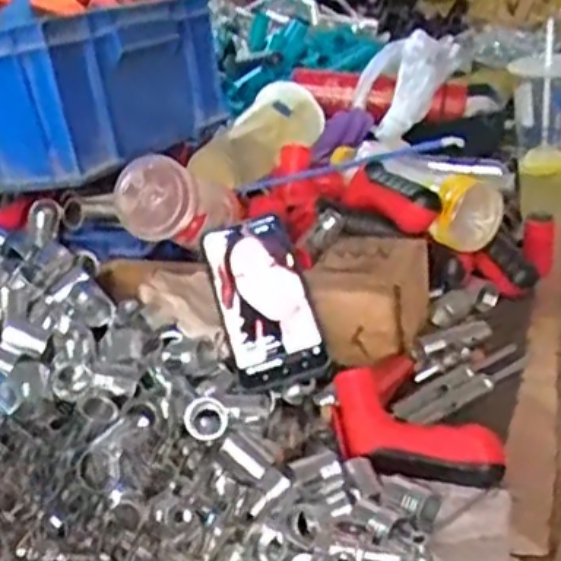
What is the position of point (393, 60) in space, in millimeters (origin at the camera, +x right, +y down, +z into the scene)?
(123, -238, 910)

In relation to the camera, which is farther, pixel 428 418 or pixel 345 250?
pixel 345 250

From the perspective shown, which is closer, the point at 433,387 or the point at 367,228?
the point at 433,387

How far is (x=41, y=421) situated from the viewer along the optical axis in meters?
0.556

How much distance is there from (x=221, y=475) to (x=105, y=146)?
35.5 centimetres

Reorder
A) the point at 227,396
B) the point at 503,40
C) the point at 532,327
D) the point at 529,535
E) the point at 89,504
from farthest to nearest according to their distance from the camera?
1. the point at 503,40
2. the point at 532,327
3. the point at 227,396
4. the point at 529,535
5. the point at 89,504

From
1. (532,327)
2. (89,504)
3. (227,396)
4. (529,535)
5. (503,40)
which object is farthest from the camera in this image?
(503,40)

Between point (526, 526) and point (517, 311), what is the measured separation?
10.42 inches

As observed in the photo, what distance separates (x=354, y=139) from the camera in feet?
2.955

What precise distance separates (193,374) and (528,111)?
508 mm

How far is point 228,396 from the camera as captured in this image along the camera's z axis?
25.07 inches

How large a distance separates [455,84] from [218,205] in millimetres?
475

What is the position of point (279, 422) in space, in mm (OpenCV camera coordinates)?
(-1, 109, 634)

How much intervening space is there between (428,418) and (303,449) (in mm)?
104

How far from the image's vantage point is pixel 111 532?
1.493 ft

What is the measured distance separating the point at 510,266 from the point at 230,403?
1.044ft

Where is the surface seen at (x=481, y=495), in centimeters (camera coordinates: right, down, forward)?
(13.9, 14.9, 57.3)

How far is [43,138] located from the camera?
736 mm

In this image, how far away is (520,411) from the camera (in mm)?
649

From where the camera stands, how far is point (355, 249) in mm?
760

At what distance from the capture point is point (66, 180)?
748 mm

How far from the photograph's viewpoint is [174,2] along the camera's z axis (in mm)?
842

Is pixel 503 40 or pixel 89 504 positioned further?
pixel 503 40
